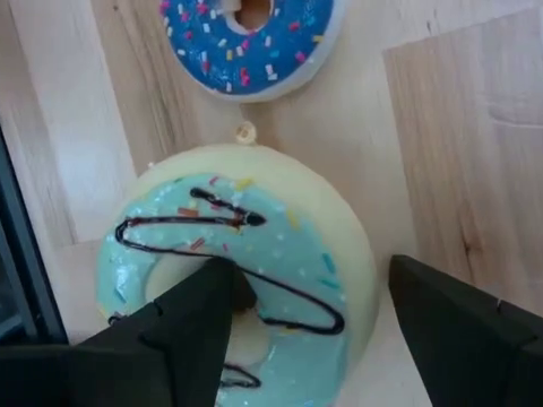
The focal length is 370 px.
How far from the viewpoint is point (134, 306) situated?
99 mm

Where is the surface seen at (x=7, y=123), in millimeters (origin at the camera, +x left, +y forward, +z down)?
(98, 138, -30)

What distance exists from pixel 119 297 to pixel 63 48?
8.7 cm

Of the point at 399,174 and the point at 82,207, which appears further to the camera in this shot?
the point at 82,207

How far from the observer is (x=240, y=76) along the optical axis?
0.304 ft

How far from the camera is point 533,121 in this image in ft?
0.30

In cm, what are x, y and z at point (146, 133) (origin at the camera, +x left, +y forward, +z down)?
(4.1, 12.3, -2.3)

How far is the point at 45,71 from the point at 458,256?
148mm

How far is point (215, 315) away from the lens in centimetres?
8.4

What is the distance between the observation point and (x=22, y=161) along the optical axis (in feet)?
0.46

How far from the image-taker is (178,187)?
9.0cm

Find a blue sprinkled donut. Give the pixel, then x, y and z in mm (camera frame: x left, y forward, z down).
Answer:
(249,41), at (5, 91, -40)

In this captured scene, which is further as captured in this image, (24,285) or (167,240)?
(24,285)

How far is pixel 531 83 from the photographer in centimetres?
9.1

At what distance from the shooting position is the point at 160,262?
3.75 inches

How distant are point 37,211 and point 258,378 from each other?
0.11m

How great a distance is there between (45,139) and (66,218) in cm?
3.0

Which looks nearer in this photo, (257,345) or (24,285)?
(257,345)
